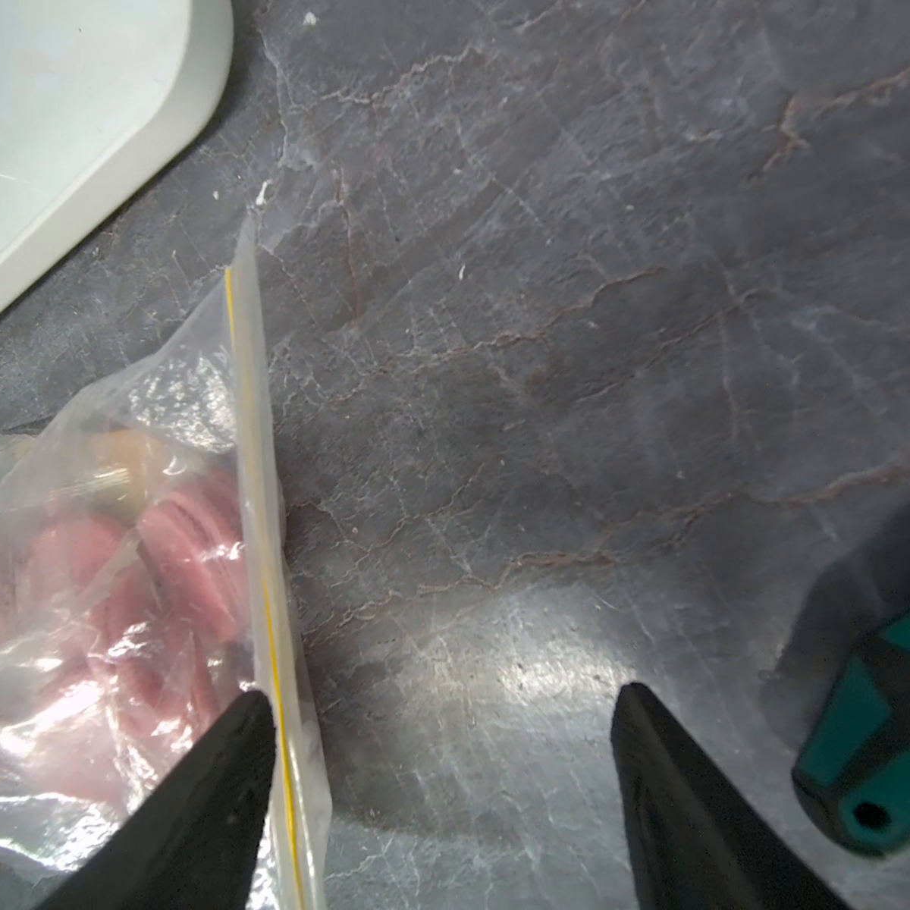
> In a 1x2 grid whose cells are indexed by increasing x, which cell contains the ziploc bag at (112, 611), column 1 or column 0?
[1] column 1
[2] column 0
2
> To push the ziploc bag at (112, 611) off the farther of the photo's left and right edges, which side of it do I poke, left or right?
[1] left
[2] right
1
